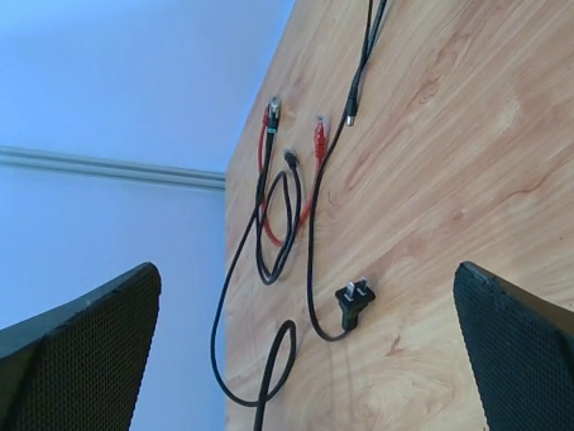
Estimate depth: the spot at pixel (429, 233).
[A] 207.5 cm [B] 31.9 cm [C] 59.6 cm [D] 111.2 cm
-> [B] 31.9 cm
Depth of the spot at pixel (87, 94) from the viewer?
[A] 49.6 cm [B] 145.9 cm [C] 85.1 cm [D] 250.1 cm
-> [C] 85.1 cm
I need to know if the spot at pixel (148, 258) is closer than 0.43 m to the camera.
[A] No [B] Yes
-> [A] No
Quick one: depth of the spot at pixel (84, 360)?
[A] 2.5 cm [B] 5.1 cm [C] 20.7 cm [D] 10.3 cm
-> [D] 10.3 cm
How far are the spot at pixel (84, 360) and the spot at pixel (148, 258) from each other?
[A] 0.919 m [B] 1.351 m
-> [A] 0.919 m
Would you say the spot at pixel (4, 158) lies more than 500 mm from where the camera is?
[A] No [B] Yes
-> [B] Yes
